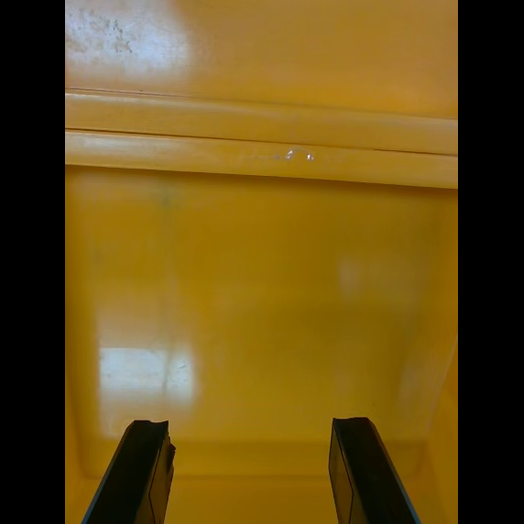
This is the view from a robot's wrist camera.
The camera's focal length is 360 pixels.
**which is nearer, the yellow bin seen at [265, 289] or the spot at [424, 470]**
The yellow bin seen at [265, 289]

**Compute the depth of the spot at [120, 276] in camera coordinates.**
0.246 metres

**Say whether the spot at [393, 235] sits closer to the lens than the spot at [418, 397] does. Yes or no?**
Yes

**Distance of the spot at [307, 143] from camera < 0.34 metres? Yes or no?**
Yes

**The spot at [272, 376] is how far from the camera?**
0.283 metres

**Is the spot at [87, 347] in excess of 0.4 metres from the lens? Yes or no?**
No

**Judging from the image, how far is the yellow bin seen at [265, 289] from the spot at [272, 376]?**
0.075 metres

